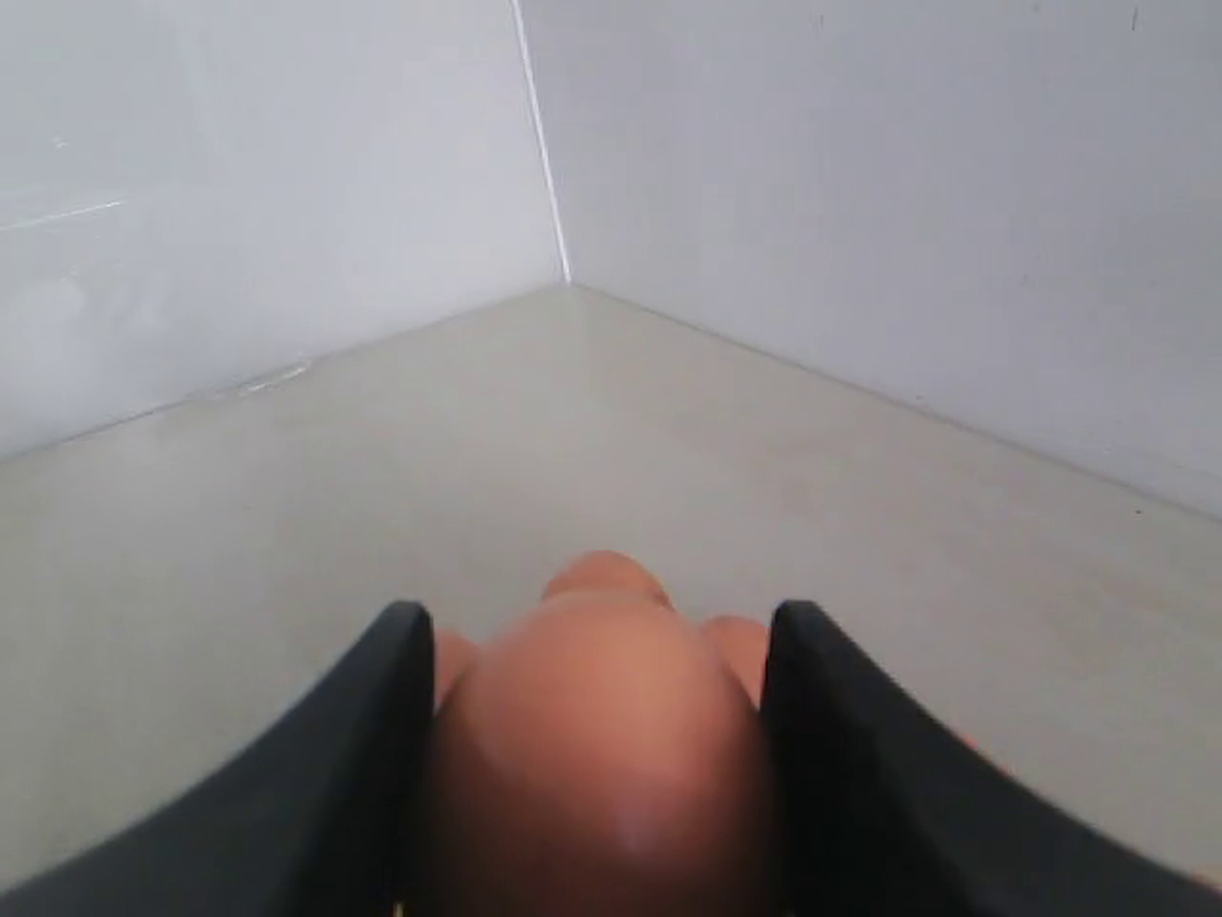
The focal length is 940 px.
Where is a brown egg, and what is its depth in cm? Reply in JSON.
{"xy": [600, 774], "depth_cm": 8.5}
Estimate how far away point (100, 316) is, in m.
0.631
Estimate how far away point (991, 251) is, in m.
0.403
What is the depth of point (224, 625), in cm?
39.8
